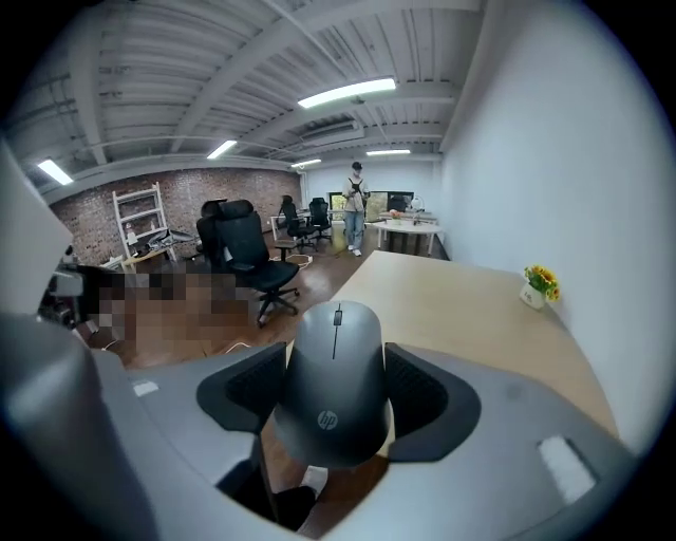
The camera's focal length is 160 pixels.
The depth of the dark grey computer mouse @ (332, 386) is 0.07 metres.
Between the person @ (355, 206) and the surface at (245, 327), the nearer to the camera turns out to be the surface at (245, 327).
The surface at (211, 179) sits 3.88 metres from the camera.
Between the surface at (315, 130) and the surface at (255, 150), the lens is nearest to the surface at (315, 130).
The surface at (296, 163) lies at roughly 5.75 metres from the camera.
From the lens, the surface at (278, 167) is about 5.81 metres away.
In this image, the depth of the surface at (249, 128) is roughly 3.04 metres.
